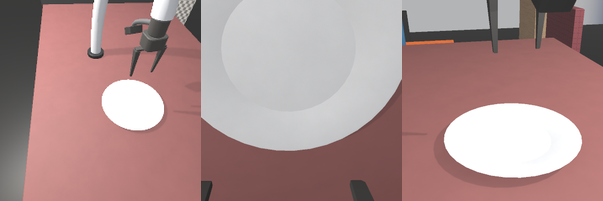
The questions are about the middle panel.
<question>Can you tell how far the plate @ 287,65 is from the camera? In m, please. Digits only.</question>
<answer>0.279</answer>
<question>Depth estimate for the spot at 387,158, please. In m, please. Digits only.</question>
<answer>0.374</answer>
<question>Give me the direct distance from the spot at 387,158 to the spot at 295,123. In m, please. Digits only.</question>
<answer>0.161</answer>
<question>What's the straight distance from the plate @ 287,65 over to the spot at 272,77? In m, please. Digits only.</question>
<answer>0.024</answer>
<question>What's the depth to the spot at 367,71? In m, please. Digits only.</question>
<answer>0.283</answer>
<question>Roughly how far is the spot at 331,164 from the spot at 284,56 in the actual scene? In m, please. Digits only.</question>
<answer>0.191</answer>
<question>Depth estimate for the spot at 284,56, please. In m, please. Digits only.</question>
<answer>0.272</answer>
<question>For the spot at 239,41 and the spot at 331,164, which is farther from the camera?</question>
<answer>spot at 331,164</answer>
